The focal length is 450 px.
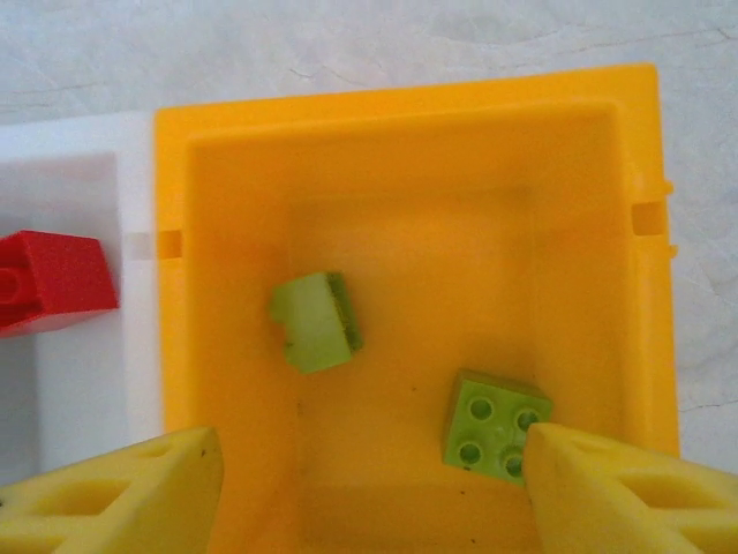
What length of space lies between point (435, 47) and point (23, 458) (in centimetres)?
24.8

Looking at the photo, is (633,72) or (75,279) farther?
(75,279)

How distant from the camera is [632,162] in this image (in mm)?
99

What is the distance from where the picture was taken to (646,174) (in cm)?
9.9

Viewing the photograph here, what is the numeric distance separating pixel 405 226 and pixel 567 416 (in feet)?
0.29

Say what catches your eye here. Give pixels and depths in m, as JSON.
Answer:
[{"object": "orange bin", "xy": [391, 98], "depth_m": 0.107}, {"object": "red brick", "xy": [52, 283], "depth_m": 0.160}, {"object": "white bin", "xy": [69, 161], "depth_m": 0.123}]

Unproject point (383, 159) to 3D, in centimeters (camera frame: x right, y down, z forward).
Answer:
(0.6, -3.4, 13.1)

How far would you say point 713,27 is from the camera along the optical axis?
168 mm

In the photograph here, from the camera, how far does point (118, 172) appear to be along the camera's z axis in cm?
11.7

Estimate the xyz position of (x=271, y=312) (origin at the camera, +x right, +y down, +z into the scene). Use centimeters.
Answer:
(-3.2, 1.2, 15.9)

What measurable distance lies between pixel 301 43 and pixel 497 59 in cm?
8.1

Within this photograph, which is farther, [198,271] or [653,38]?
[653,38]

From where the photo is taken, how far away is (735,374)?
0.549 ft

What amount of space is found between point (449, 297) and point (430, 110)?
0.290ft

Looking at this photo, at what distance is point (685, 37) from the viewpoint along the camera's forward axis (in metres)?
0.17

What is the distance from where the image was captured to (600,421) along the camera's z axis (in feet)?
0.39

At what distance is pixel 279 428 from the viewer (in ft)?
0.55

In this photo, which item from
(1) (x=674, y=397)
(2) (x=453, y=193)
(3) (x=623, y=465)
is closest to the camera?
(3) (x=623, y=465)
